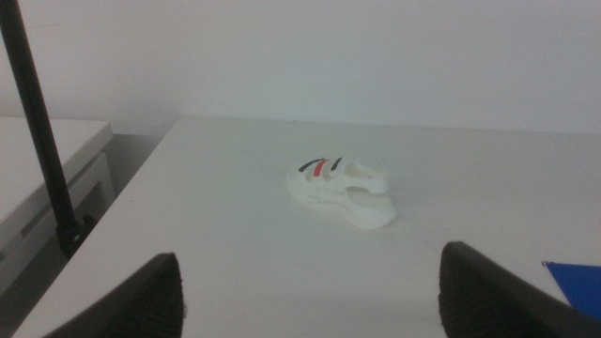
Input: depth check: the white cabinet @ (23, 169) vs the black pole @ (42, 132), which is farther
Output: the white cabinet
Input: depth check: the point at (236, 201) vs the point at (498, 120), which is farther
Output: the point at (498, 120)
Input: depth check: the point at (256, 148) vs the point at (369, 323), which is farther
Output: the point at (256, 148)
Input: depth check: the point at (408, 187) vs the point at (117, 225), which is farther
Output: the point at (408, 187)
